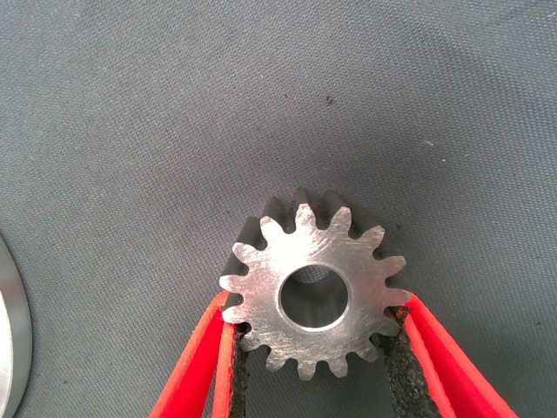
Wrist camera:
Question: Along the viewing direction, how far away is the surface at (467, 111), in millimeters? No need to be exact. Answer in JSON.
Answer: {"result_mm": 87}

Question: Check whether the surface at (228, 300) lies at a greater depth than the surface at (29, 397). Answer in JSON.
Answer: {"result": false}

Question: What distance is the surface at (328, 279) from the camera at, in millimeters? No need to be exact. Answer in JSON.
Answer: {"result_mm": 88}

